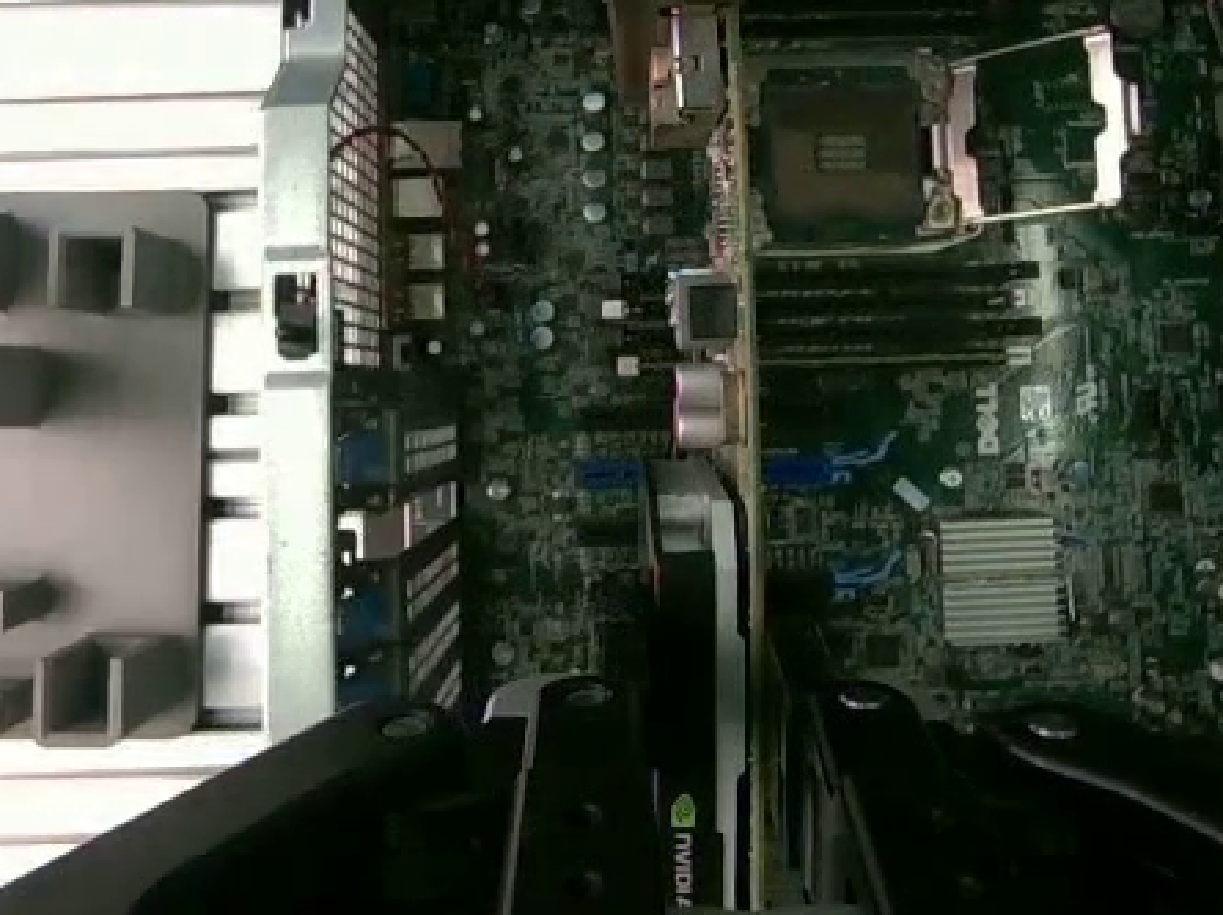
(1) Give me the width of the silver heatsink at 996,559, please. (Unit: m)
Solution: Close to 0.041 m.
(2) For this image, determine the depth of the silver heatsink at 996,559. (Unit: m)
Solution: I'd say 0.387 m.
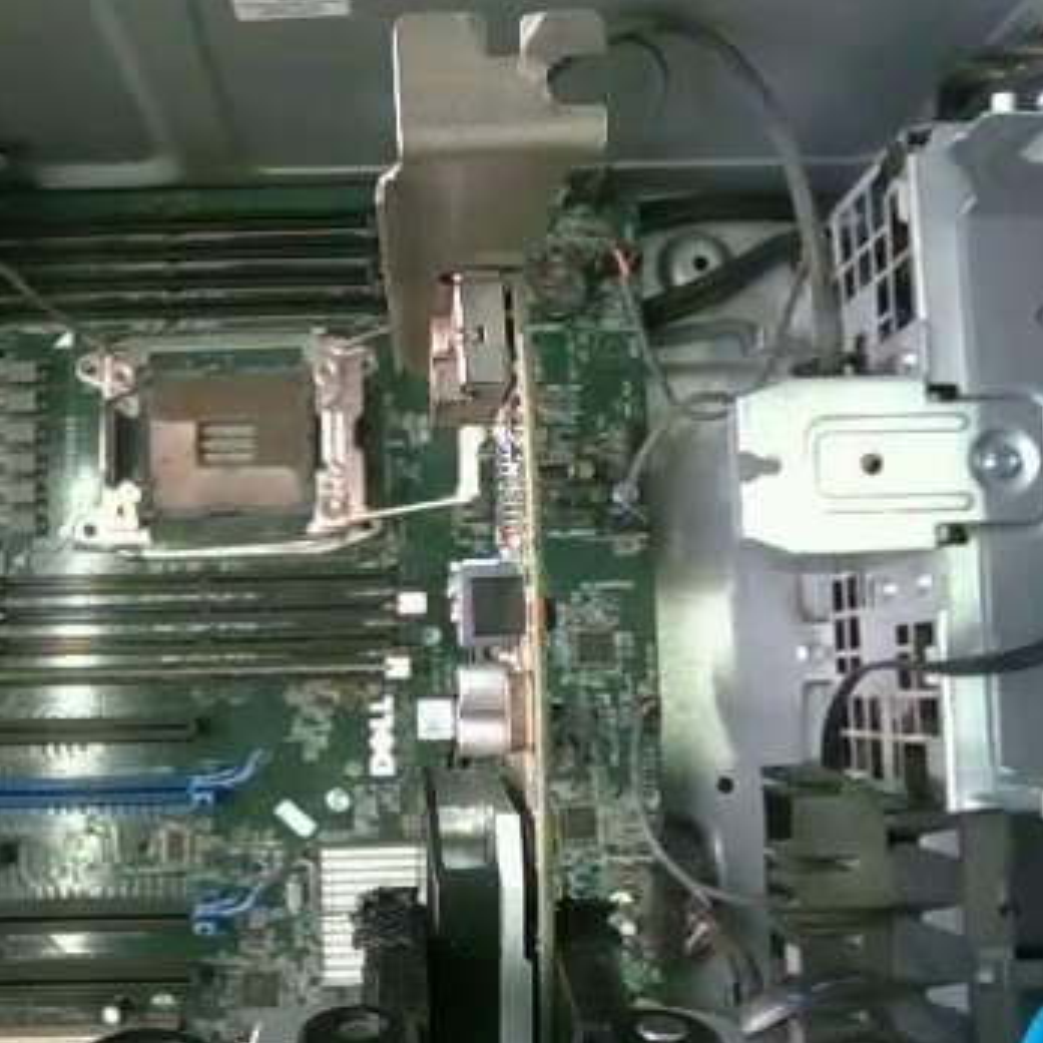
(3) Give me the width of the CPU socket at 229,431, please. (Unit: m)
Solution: Close to 0.088 m.
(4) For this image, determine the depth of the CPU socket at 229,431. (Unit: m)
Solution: I'd say 0.403 m.
